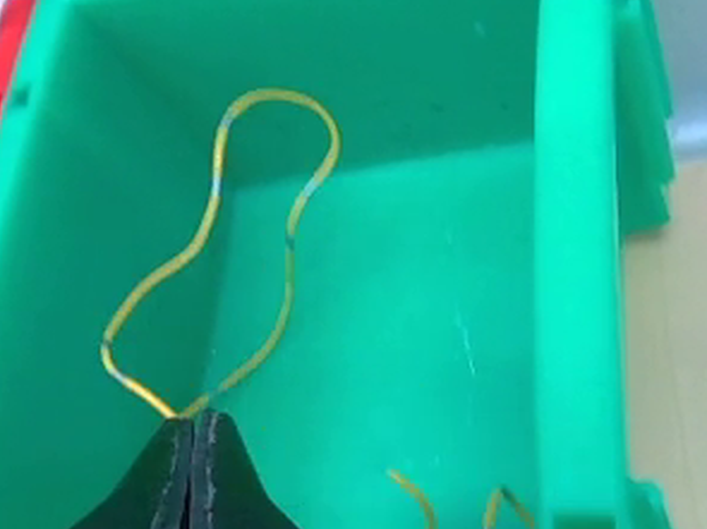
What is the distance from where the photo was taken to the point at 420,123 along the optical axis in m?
0.23

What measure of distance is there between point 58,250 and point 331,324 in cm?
6.9

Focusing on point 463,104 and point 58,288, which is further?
point 463,104

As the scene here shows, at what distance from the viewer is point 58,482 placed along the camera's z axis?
0.583 feet

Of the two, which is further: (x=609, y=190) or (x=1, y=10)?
(x=1, y=10)

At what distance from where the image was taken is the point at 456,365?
20.9 cm

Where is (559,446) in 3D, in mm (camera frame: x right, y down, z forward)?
(24, 21, 113)

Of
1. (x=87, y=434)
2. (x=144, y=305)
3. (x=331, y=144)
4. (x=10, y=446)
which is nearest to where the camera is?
(x=10, y=446)

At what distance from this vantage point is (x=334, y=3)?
0.19 metres

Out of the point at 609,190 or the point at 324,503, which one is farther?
the point at 324,503

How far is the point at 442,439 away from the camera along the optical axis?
202mm

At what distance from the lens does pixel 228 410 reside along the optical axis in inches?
8.85

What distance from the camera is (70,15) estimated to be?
7.85 inches

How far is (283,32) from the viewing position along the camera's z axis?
20.2cm

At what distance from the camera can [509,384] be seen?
202 mm

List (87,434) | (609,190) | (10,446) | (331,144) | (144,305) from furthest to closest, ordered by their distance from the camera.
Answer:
1. (331,144)
2. (144,305)
3. (87,434)
4. (10,446)
5. (609,190)

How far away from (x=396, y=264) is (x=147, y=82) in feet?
0.24

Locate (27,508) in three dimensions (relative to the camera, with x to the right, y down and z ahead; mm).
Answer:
(-61, 46, 169)

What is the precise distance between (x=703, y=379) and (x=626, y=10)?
79 millimetres

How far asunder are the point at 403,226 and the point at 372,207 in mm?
11

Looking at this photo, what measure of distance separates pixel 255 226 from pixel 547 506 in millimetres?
152

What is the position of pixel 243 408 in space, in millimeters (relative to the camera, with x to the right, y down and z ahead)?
(-26, 34, 223)

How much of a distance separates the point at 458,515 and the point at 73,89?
0.12m
